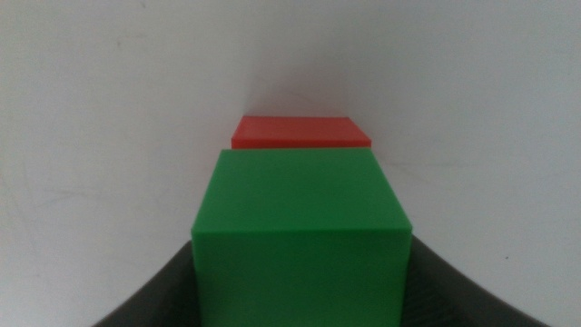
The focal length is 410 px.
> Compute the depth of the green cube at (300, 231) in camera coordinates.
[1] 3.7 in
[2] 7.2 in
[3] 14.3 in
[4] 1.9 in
1
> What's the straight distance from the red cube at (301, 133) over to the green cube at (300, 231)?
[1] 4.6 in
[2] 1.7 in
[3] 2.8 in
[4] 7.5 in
3
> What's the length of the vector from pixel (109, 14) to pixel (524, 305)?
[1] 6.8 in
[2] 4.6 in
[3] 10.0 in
3
